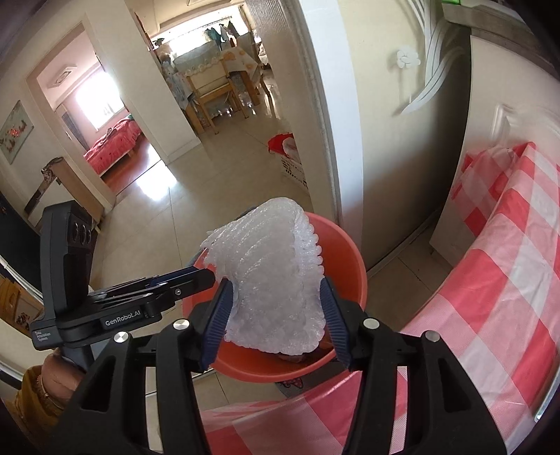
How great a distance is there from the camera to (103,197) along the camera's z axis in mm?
1714

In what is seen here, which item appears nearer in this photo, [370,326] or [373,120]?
[370,326]

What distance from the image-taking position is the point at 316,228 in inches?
10.58

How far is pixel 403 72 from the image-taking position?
24.1 centimetres

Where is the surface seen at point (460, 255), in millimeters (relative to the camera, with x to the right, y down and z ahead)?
(514, 77, 435)

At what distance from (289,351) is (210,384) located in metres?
0.711

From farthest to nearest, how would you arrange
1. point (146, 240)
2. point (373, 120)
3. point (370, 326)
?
point (146, 240)
point (373, 120)
point (370, 326)

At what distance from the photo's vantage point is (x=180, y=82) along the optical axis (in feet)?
4.965

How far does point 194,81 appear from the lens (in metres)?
1.457

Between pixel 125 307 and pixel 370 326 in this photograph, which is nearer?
pixel 370 326

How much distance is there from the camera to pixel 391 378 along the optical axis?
0.150ft

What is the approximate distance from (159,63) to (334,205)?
2.158 m

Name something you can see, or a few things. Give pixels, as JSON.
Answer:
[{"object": "red-and-white checked tablecloth", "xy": [497, 280]}, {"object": "white foam net sleeve", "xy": [269, 280]}]

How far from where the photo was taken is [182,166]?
1720 millimetres

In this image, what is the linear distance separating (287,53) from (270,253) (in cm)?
28.2

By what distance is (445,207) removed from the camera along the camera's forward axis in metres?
0.428

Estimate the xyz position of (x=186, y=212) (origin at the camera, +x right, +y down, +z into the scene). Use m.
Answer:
(-0.568, -0.097, 1.257)

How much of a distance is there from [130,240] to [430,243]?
5.706ft
